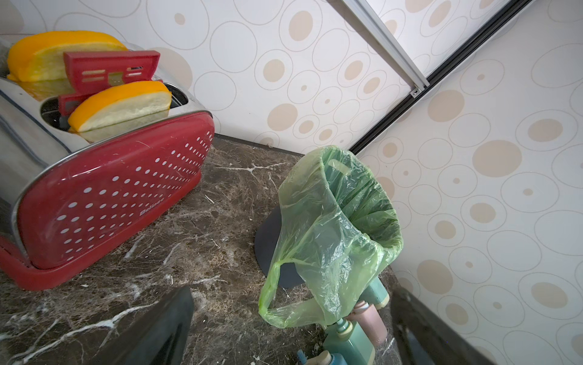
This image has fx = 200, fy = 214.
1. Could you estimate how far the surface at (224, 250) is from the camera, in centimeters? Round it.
41 cm
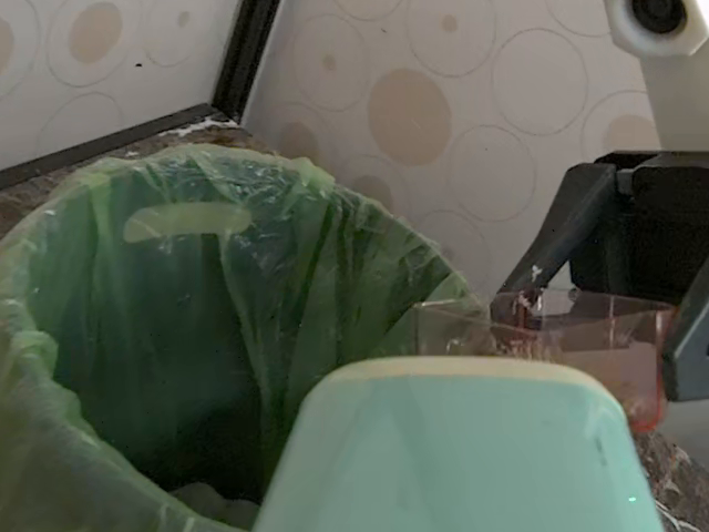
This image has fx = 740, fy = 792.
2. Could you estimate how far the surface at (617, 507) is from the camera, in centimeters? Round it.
9 cm
